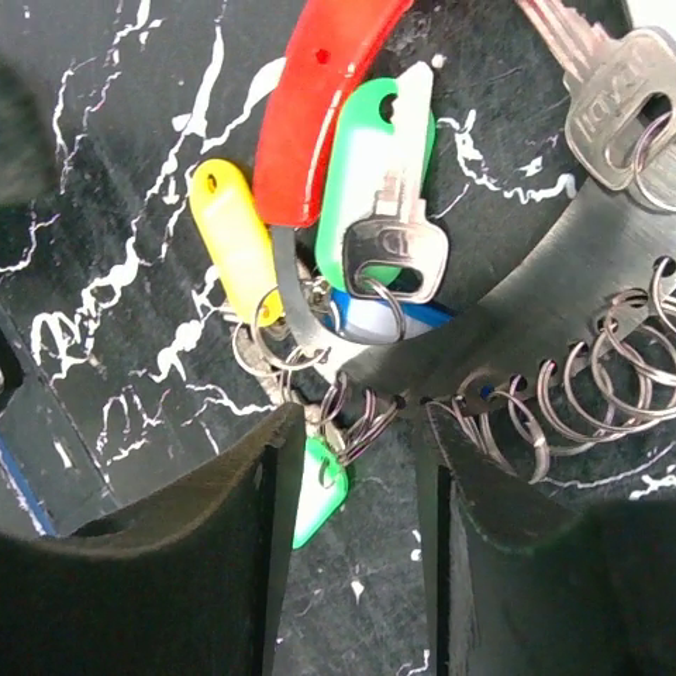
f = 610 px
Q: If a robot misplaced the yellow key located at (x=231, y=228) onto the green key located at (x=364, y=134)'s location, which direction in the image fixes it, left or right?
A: Left.
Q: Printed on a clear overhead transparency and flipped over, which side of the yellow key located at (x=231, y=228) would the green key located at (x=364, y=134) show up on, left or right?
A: Left.
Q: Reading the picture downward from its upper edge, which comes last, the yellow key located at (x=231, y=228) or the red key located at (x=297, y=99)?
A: The yellow key.
